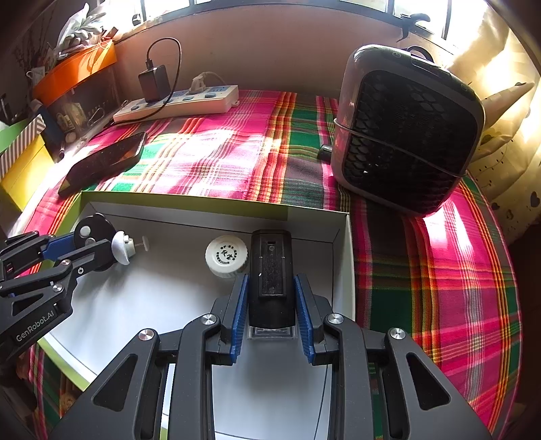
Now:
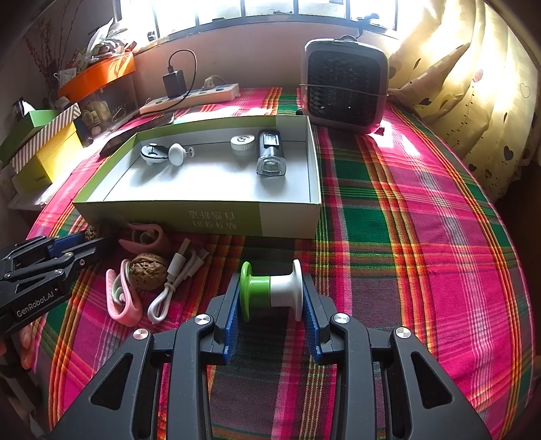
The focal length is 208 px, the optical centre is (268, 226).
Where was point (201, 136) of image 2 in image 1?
[166, 214]
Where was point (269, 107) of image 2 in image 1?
[277, 133]
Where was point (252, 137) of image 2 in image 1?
[242, 254]
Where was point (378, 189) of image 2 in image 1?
hidden
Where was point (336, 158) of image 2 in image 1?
[375, 285]
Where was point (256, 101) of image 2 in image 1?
[259, 117]
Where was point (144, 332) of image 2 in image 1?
on the gripper
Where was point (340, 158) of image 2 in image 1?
[380, 286]
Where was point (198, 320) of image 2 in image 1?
on the gripper
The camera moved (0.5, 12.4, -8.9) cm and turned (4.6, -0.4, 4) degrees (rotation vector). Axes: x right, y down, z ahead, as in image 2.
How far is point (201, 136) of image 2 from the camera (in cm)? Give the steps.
Match in image 1: (166, 214)
Lens distortion: too large to triangulate
Depth ≈ 23.9 cm
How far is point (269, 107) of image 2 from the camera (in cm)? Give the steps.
Match in image 1: (277, 133)
Lens distortion: too large to triangulate
Depth ≈ 33.8 cm
